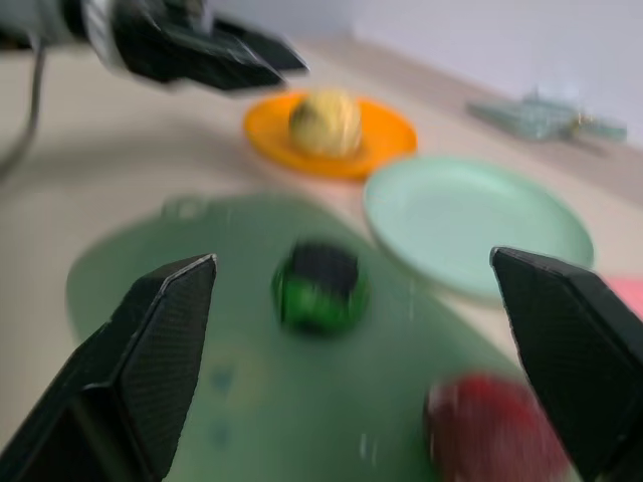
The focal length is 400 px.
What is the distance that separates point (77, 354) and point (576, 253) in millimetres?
355

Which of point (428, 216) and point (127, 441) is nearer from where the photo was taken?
point (127, 441)

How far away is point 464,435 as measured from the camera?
0.552 ft

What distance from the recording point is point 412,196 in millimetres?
382

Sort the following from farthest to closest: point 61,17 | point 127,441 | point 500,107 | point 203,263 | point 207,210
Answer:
point 500,107 → point 207,210 → point 61,17 → point 203,263 → point 127,441

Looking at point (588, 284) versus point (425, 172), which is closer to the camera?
point (588, 284)

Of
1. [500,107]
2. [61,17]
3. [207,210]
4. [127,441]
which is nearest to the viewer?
[127,441]

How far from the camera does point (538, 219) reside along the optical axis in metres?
0.360

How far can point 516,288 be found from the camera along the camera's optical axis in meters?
0.089

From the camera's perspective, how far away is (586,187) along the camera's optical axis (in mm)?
442

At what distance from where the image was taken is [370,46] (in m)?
0.822

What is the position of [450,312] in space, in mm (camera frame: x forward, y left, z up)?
(275, -93, -50)

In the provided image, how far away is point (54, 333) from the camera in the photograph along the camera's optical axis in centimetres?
23.4

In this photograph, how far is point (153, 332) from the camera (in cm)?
6.5

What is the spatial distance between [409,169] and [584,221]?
17.8cm

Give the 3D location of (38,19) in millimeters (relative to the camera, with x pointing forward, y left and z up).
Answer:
(228, 162, 129)

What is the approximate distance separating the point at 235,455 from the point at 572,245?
301 millimetres

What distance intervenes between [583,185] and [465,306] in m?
0.278

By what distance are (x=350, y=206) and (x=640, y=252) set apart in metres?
0.267

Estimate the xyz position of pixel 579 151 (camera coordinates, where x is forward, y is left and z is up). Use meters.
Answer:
(0.517, -0.347, 0.118)

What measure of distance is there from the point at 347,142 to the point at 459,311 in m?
0.203

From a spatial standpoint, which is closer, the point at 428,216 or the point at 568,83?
the point at 428,216

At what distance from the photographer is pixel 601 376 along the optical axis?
0.207ft
